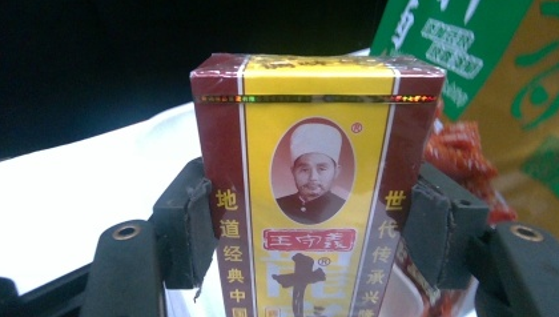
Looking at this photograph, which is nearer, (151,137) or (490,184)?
(490,184)

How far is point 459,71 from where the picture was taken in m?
0.113

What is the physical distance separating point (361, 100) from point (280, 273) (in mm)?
58

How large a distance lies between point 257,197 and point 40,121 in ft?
3.050

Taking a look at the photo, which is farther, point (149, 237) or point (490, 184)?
point (490, 184)

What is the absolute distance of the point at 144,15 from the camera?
737 millimetres

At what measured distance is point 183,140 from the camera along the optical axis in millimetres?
168

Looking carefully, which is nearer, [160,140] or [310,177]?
[310,177]

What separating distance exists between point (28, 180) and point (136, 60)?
24.83 inches

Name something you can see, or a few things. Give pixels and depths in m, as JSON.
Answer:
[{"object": "maroon-and-yellow carton", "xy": [310, 199], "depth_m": 0.080}]

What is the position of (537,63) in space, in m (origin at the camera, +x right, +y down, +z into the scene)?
(0.079, -0.029, 0.088)

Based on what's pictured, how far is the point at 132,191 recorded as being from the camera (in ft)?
0.803

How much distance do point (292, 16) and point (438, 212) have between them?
1.001 metres

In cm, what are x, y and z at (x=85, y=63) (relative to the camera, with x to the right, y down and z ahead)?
(-49.5, -24.3, 73.3)

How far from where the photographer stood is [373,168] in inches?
2.99

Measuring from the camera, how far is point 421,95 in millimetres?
66

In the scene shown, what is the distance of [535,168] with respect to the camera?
8.5 centimetres

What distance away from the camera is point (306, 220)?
0.273 feet
